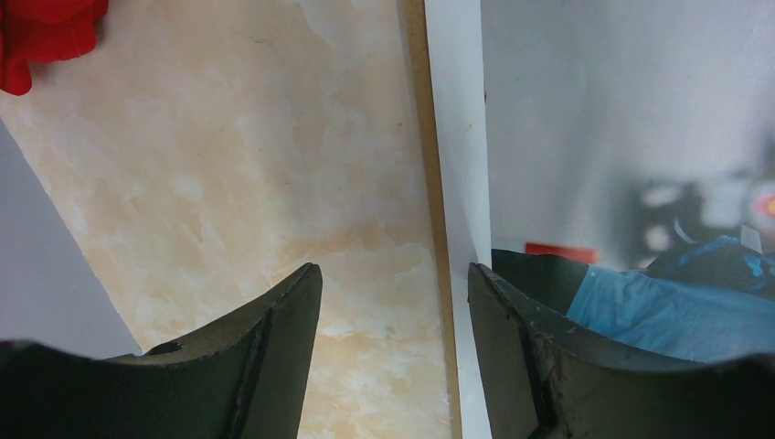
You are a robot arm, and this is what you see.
> Is the red cloth seen at (47, 26) leftwards compared to the claw? (Y/N)
Y
> Is the red cloth seen at (47, 26) still farther away than 3 cm along the line the tool tip is pointing? (Y/N)
Y
